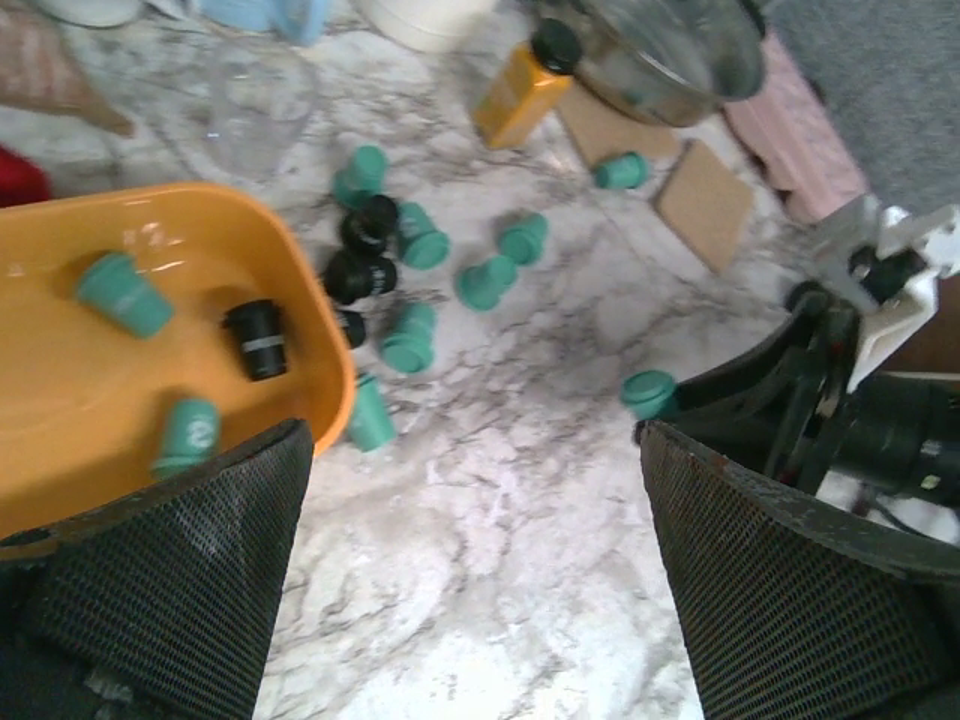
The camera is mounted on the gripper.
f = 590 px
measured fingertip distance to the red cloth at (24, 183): 31.3 centimeters
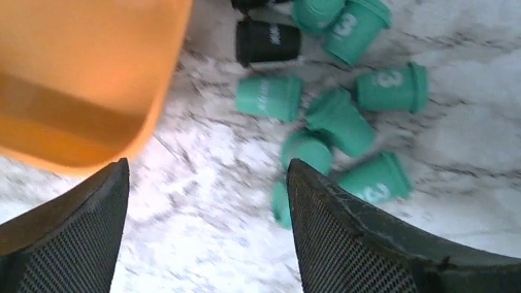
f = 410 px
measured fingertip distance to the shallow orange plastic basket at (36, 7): 23.9 centimeters
